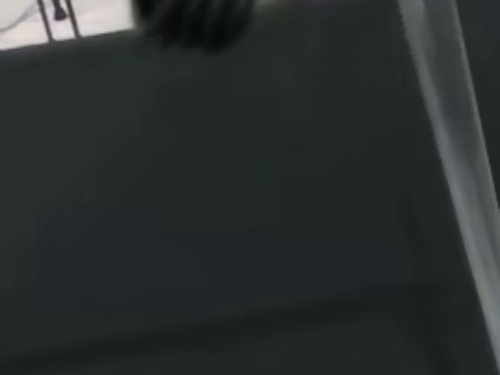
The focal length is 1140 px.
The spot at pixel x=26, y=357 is 0.0 cm above the table.
